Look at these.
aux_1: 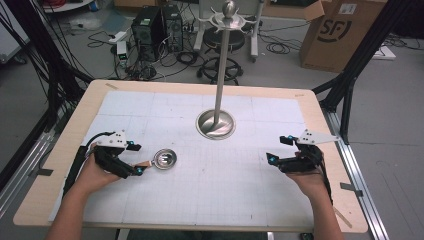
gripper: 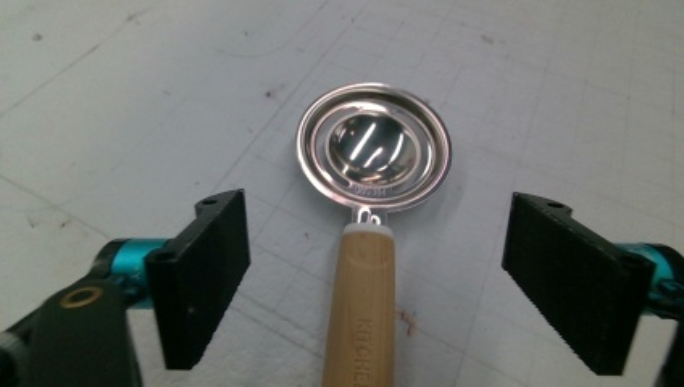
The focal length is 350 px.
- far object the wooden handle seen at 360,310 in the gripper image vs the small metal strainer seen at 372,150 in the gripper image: the small metal strainer
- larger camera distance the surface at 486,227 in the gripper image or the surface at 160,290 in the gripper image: the surface at 486,227 in the gripper image
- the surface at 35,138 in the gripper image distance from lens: 172 mm
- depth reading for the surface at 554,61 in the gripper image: 222 mm
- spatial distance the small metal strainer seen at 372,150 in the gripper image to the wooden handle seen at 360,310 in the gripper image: 80 mm
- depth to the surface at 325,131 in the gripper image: 169 mm
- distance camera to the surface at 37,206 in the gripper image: 152 mm
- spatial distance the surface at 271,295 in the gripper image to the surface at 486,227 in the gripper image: 97 mm
